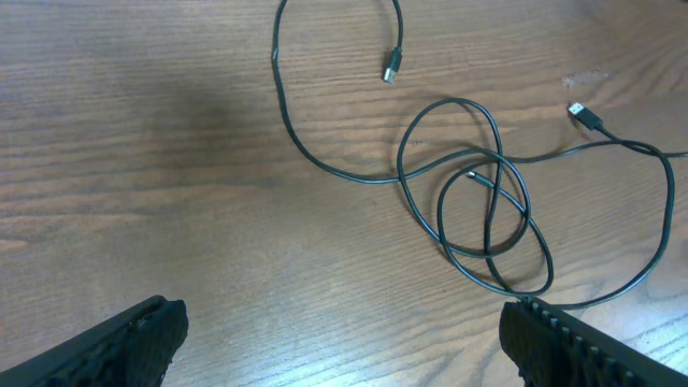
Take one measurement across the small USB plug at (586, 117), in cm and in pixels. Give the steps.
Physical size ≈ 4.1 cm
Endpoints: (571, 105), (599, 127)
Size in pixels = √((599 - 571)² + (127 - 105)²) = 36 px
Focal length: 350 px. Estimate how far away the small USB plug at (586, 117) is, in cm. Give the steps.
Distance = focal length × physical size / size in pixels = 350 × 4.1 / 36 = 39.9 cm
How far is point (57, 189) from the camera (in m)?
0.251
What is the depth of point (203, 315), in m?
0.255
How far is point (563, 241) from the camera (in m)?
0.362
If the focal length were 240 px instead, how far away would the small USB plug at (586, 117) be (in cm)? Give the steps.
Distance = focal length × physical size / size in pixels = 240 × 4.1 / 36 = 27.3 cm
